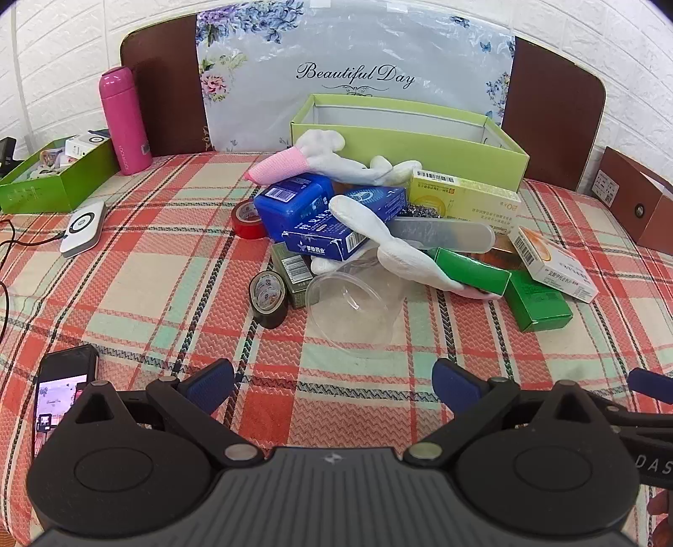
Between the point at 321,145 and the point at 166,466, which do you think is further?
the point at 321,145

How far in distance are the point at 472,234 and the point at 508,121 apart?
0.32m

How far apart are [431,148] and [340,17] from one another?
0.24 m

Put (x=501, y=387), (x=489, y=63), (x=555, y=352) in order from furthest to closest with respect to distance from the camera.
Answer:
(x=489, y=63) > (x=555, y=352) > (x=501, y=387)

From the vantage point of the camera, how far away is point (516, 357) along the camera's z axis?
217 mm

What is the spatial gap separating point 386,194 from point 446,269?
0.09m

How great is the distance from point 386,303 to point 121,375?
0.730ft

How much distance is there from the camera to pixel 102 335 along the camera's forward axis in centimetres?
21.6

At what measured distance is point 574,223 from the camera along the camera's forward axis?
0.36 meters

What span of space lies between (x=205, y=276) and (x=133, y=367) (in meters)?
0.11

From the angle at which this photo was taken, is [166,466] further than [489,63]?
No

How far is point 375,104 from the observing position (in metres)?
0.41

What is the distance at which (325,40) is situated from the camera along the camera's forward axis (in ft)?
1.12

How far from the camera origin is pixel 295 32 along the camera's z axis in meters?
0.33

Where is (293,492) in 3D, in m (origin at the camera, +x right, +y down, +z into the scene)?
(-0.007, 0.038, 0.048)

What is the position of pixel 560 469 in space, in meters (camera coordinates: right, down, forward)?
(0.047, 0.038, 0.043)

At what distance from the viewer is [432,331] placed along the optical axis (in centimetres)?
23.4

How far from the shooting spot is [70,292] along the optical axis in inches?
9.62

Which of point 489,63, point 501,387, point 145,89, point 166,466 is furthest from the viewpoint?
point 145,89

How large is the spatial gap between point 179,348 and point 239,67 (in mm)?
403

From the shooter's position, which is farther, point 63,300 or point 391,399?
point 63,300

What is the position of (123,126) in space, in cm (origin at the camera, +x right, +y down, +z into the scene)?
(-34.1, -25.9, 37.9)

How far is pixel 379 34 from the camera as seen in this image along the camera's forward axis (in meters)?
0.33
